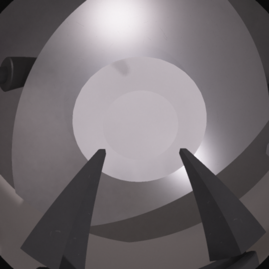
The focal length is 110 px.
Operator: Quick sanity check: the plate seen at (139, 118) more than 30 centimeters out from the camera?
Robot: no
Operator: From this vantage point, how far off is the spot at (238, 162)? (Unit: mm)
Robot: roughly 1213 millimeters
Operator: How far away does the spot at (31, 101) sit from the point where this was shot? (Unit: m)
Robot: roughly 0.168 meters
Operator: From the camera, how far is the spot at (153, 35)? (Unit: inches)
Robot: roughly 5.0 inches
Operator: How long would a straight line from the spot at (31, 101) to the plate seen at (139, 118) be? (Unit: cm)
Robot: roughly 24.3 centimeters
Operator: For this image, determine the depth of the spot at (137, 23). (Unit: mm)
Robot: roughly 116 millimeters
